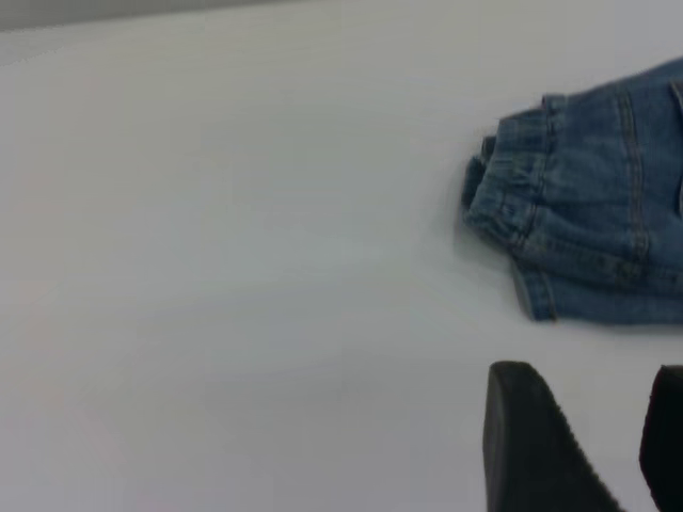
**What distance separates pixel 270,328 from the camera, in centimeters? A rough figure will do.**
Along the camera's viewing axis, pixel 270,328 is 48cm out.

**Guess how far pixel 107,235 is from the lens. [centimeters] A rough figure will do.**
Along the camera's viewing axis, pixel 107,235 is 53cm out.

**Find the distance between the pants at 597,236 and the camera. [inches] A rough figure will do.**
Looking through the camera, the pants at 597,236 is about 18in away.

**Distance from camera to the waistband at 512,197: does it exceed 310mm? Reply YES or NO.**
YES

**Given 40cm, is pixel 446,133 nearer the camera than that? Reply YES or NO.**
NO

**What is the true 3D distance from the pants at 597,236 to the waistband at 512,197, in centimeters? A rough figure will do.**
Straight-line distance, the pants at 597,236 to the waistband at 512,197: 6cm.

